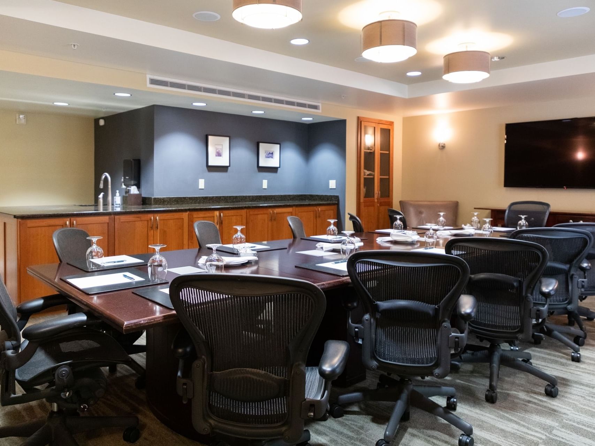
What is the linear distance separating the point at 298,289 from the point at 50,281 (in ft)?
5.12

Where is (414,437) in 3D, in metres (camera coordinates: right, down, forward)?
(0.57, 1.04, 2.28)

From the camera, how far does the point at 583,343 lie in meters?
3.61

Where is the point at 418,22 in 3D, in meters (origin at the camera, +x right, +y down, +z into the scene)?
(1.03, -1.70, 3.98)

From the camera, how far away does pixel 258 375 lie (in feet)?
5.35

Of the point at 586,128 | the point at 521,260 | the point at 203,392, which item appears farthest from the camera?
the point at 586,128

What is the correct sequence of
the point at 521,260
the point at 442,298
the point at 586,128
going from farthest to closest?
the point at 586,128
the point at 521,260
the point at 442,298

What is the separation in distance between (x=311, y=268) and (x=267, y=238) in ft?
12.2

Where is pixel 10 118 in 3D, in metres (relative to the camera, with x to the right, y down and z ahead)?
(-4.18, -1.53, 6.83)

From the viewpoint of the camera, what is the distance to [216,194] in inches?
259

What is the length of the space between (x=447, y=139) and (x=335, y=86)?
2.83 m

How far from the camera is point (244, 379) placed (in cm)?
164

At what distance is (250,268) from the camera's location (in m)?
2.72

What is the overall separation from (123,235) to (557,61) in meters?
5.00

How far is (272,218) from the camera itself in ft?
21.1

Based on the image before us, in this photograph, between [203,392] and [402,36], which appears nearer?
[203,392]

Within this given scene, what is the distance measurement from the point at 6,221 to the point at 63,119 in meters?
3.29

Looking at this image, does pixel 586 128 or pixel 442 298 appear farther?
pixel 586 128

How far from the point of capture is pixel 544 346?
3627 millimetres

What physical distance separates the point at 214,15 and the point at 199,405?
311 centimetres

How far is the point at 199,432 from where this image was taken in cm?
164

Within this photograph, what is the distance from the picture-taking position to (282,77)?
5.05 m

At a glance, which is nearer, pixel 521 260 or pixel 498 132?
pixel 521 260
